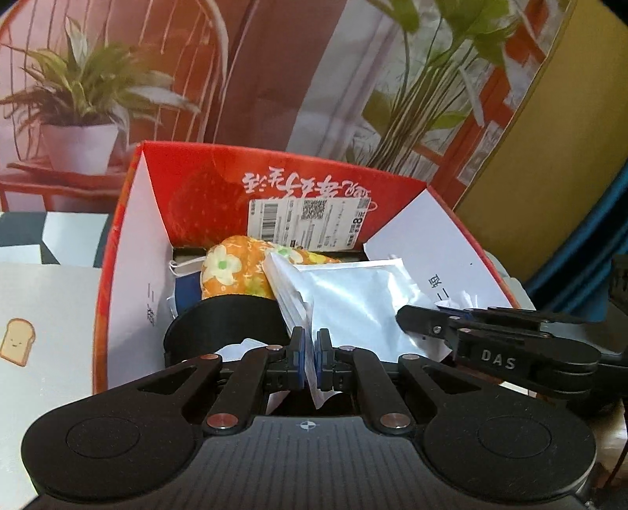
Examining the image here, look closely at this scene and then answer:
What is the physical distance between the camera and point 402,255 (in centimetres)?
30.9

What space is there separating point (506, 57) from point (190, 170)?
0.509m

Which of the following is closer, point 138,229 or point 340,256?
point 138,229

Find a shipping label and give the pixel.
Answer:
[310,223]

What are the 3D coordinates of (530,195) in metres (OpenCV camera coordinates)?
(0.462, -0.144, 0.466)

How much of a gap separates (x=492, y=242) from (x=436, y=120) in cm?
32.3

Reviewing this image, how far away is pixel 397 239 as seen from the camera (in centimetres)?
31.9

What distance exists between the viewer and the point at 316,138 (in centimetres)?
40.1

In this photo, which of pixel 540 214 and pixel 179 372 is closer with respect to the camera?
pixel 179 372

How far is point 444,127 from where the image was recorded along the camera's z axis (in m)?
0.413

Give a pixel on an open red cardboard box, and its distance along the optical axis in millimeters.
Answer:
(208, 184), 224 millimeters

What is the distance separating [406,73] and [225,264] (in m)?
0.366

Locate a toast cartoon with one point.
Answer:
(18, 341)

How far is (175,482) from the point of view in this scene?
3.7 cm

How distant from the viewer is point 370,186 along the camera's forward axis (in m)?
0.282

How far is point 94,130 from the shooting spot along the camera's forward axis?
288 mm

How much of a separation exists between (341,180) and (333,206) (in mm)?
30

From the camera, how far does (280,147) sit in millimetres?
402

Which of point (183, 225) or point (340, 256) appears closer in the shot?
point (183, 225)

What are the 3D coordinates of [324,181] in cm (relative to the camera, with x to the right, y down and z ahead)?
(1.4, -7.6, 26.1)

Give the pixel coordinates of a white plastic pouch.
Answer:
(353, 302)
